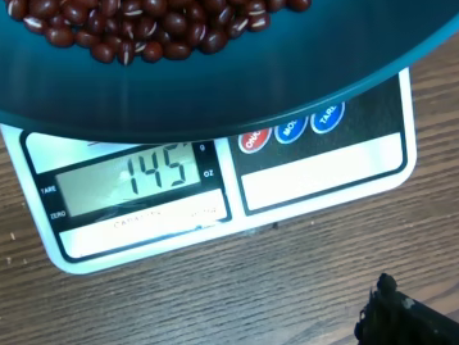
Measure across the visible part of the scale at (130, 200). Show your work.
Real span ≈ 15.3 cm
Edges: (27, 202), (414, 147)
Apparent span = √((414 − 27)² + (202 − 147)²) = 391 px
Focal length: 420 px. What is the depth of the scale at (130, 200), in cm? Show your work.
Depth = focal length × real span / apparent span = 420 × 15.3 / 391 = 16.4 cm
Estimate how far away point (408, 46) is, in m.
0.074
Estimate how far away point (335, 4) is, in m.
0.115
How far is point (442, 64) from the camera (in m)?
0.177
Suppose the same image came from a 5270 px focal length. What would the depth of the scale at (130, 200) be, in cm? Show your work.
Depth = focal length × real span / apparent span = 5270 × 15.3 / 391 = 206.2 cm
